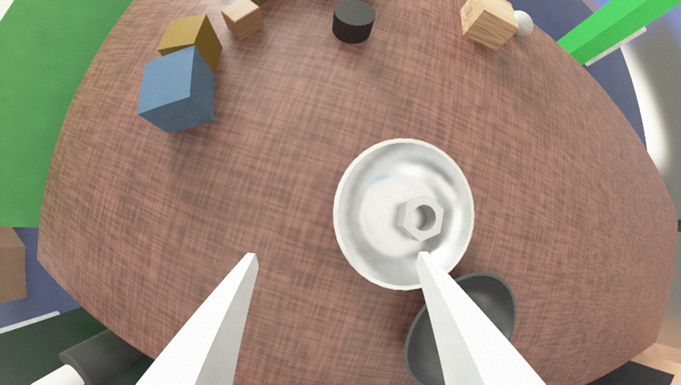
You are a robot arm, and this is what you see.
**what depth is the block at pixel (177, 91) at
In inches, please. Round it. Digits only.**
6

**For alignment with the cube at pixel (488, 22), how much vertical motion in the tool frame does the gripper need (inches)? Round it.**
up by 6

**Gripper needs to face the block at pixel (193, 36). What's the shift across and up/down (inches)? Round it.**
left by 5 and up by 5

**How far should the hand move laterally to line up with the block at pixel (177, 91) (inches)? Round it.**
left by 5

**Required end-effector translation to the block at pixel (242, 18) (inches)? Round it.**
left by 3, up by 5 and forward by 6

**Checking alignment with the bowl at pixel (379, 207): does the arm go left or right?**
right

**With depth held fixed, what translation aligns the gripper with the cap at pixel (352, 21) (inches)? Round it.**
right by 1 and up by 5

